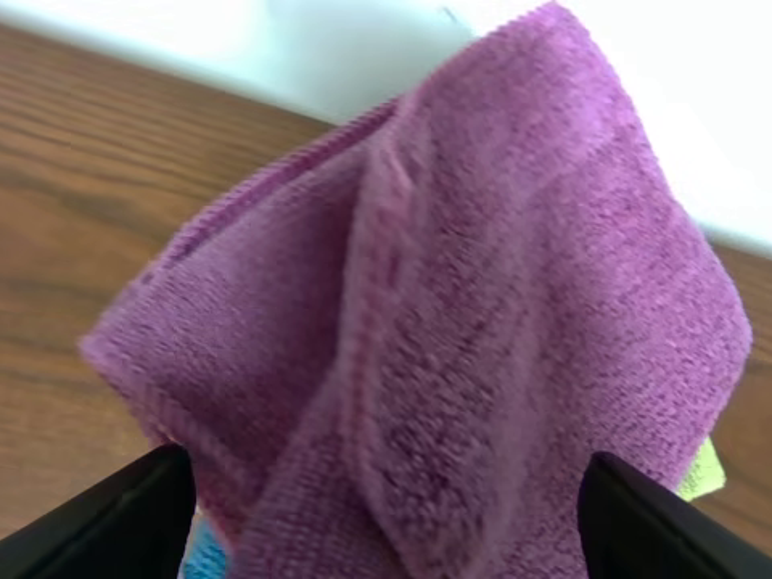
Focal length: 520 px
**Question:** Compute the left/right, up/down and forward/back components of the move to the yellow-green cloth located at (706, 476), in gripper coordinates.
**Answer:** 0.113 m right, 0.066 m down and 0.063 m forward

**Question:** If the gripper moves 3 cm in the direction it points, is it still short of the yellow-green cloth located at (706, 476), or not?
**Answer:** Yes

